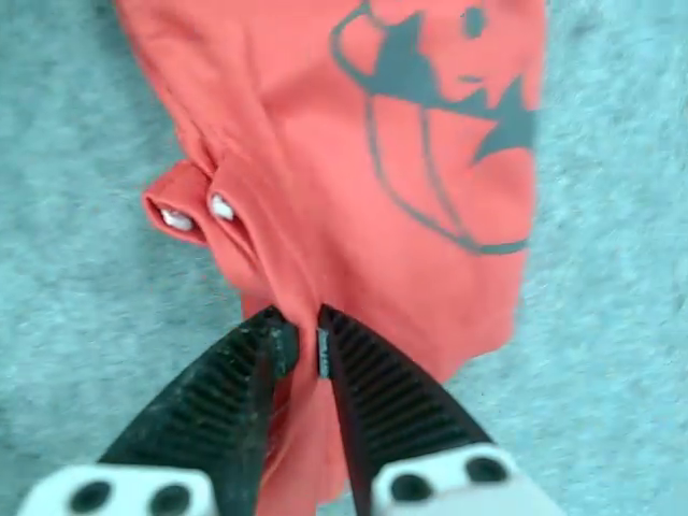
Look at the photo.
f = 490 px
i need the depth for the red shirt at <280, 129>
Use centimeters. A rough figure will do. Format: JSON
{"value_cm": 15}

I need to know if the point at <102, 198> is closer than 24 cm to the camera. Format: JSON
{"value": true}

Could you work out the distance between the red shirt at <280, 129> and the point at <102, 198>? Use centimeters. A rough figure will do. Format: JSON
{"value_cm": 7}

